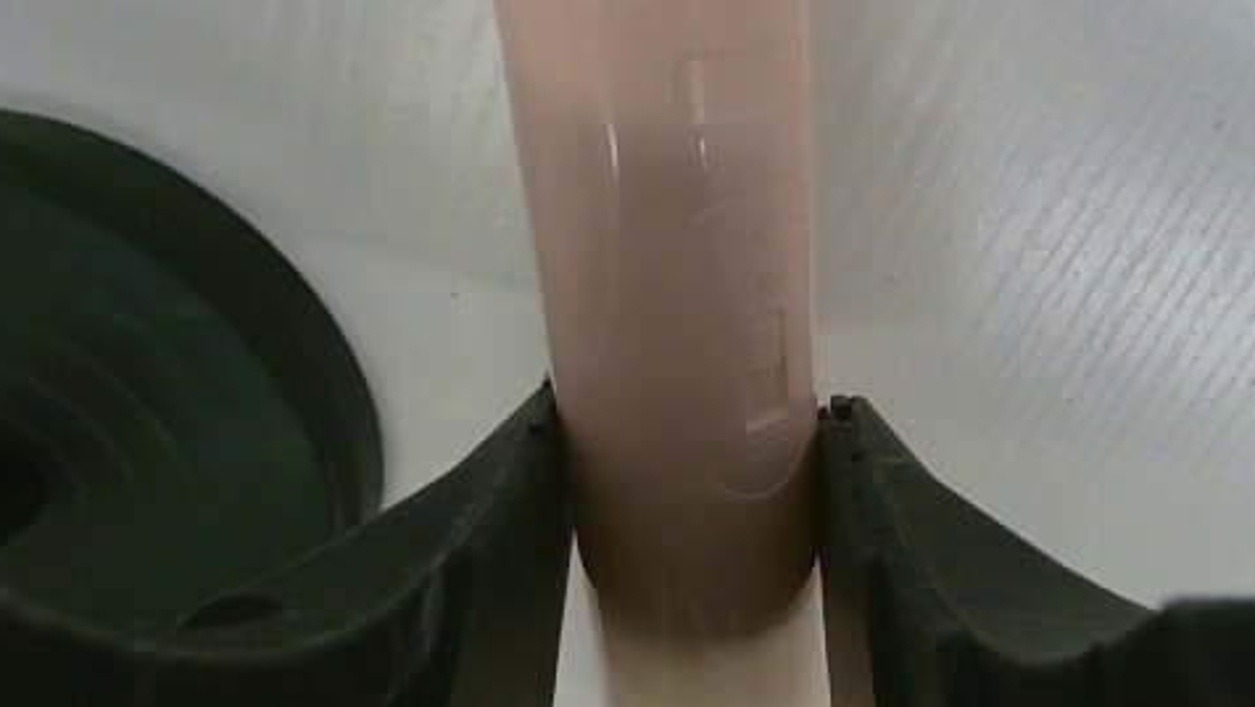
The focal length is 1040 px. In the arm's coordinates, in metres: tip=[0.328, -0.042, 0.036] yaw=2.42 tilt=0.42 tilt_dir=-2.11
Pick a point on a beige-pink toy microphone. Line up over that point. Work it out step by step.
Beige-pink toy microphone: at (671, 167)
Spot straight below the gripper: (708, 414)
Offset right in the image ≈ 0.000 m
Offset up in the image ≈ 0.047 m
Image right, in the arm's axes = (cos(yaw), sin(yaw)) = (cos(2.42), sin(2.42)) = (-0.751, 0.661)
Image up, in the arm's axes = (-sin(yaw), cos(yaw)) = (-0.661, -0.751)
Move = offset right * image right + offset up * image up = 0.000 * (-0.751, 0.661) + 0.047 * (-0.661, -0.751) = (-0.031, -0.035) m
Target = tip + move = (0.328, -0.042) + (-0.031, -0.035) = (0.297, -0.077) m
Distance to move = sqrt((-0.031)^2 + (-0.035)^2) = 0.047 m
Lined up before moving (within 0.02 m)? 0.047 >= 0.02, so no
